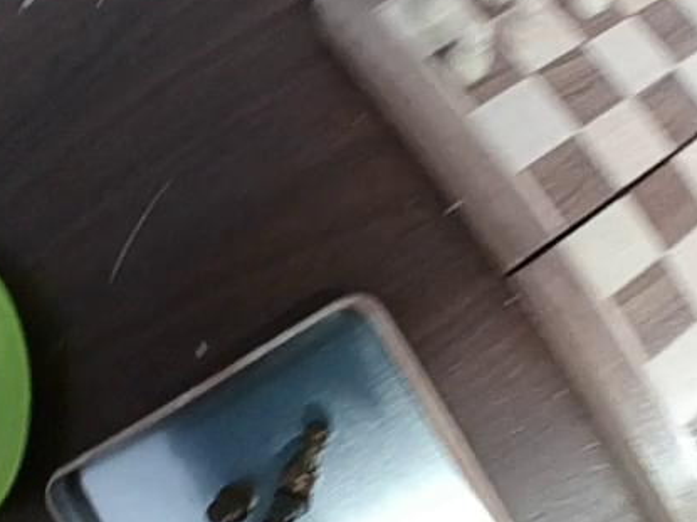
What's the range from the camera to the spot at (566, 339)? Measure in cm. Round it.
20 centimeters
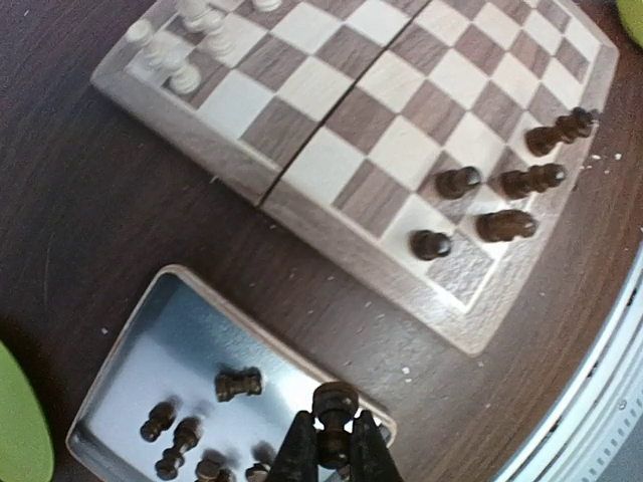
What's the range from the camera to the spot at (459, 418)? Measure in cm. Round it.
20 centimeters
